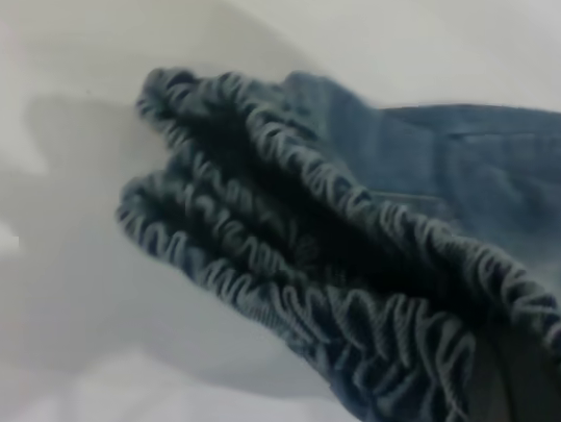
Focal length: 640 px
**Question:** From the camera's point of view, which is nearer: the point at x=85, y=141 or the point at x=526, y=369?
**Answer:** the point at x=526, y=369

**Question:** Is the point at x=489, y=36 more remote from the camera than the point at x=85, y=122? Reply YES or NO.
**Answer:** YES

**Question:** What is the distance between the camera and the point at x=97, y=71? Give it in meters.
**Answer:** 0.235 metres

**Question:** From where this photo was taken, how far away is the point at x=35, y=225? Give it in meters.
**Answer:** 0.231 metres

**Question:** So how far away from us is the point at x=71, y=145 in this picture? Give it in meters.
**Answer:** 0.232 metres

